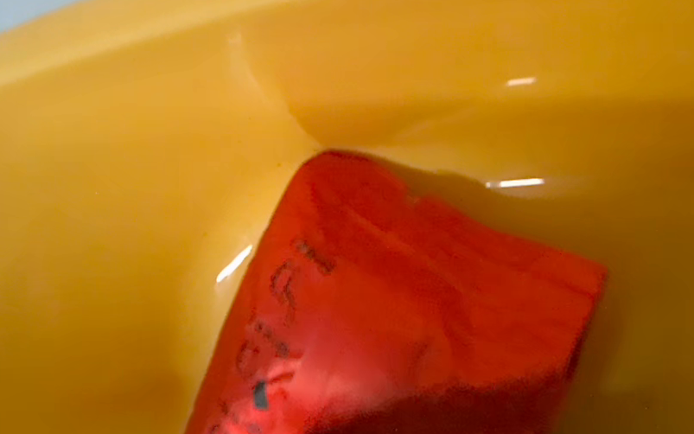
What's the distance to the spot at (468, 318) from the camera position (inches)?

3.4 in

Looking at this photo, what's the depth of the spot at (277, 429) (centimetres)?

9.5 cm

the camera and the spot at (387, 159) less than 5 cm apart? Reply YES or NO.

NO

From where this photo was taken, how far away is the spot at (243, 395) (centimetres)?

9.8 cm

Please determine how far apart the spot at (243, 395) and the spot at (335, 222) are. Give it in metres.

0.029 m

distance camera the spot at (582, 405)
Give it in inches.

3.6 in

